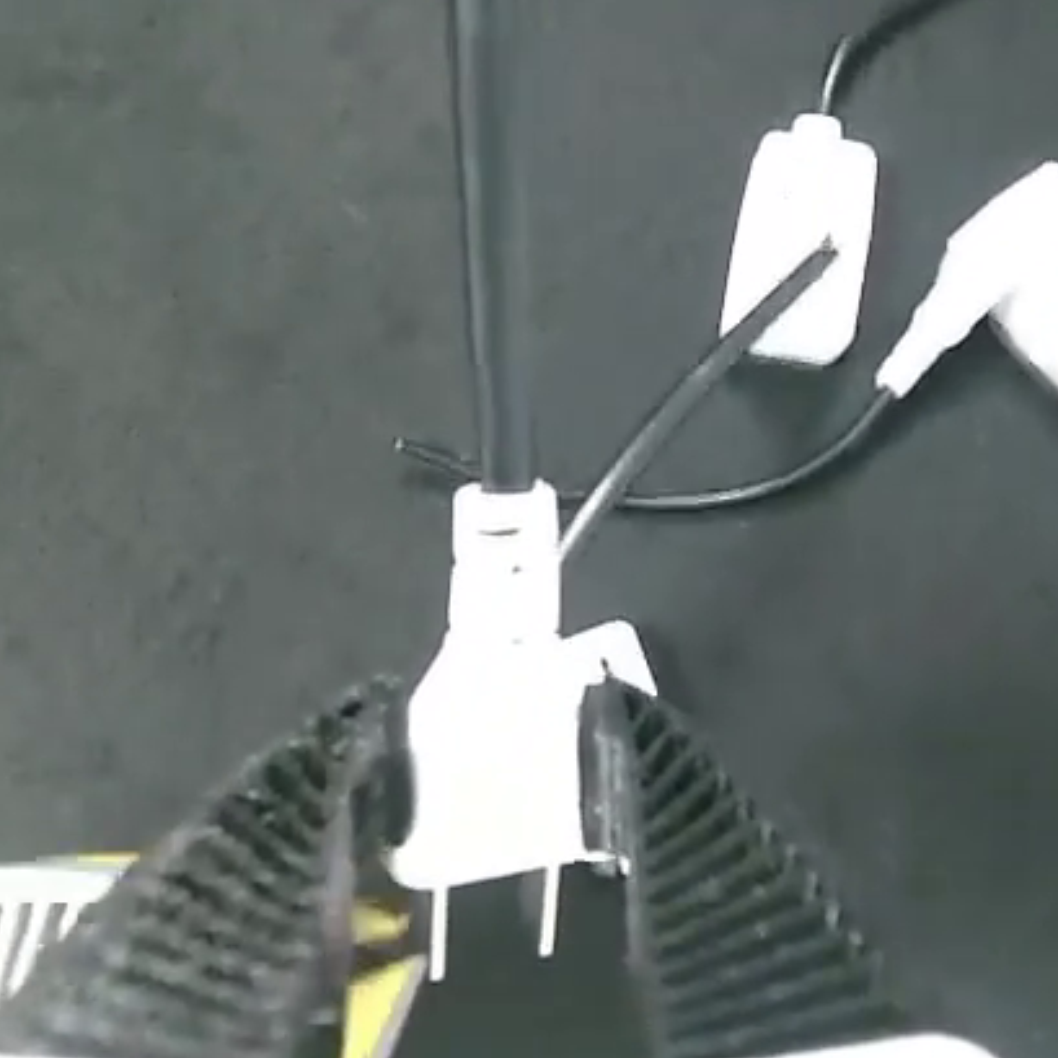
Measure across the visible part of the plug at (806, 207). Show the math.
Physical size: about 6.1 cm
Endpoints: (782, 359), (822, 114)
Apparent size = sqrt((822 - 782)^2 + (359 - 114)^2) = 248 px
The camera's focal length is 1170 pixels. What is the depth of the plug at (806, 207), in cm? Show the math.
Depth = focal length * physical size / apparent size = 1170 * 6.1 / 248 = 28.8 cm
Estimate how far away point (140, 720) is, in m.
0.280
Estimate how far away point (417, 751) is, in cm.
12.7
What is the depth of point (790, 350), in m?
0.275
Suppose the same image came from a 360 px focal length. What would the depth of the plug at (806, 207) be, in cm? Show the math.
Depth = focal length * physical size / apparent size = 360 * 6.1 / 248 = 8.9 cm
